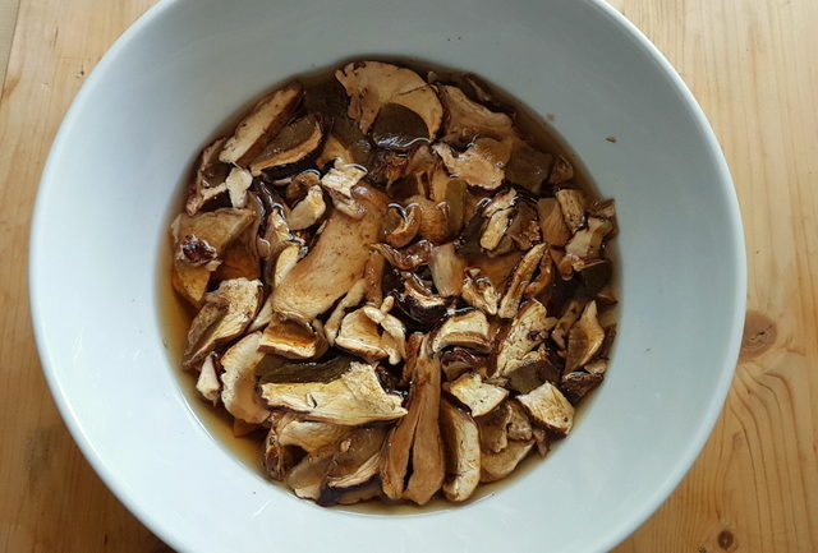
**what length is the mushroom cap slice @ column 338, row 399**
4.3 centimeters

**width check, the pile of mushroom slices @ column 394, row 287 vs 6 centimeters: is it wider**
yes

**How far is the mushroom cap slice @ column 338, row 399 from where the picture was taken?**
35.0 centimeters

**Measure the width of the mushroom cap slice @ column 338, row 399 from the image.**
1.9 centimeters

